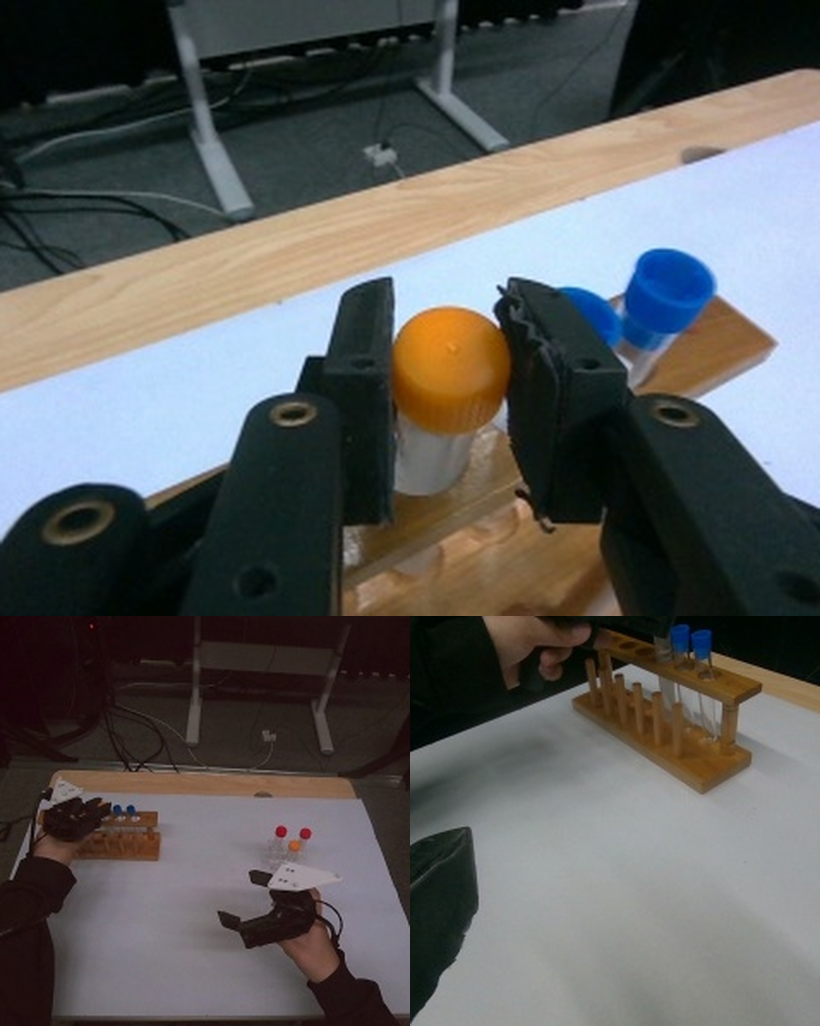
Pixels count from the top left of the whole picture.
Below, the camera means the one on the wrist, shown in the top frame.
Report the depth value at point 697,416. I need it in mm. 71
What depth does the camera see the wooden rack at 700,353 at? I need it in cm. 15.0
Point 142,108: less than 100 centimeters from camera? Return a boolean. False
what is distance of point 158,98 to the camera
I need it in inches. 68.9
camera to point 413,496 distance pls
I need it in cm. 10.1
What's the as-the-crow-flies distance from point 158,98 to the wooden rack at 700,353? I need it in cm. 195.4
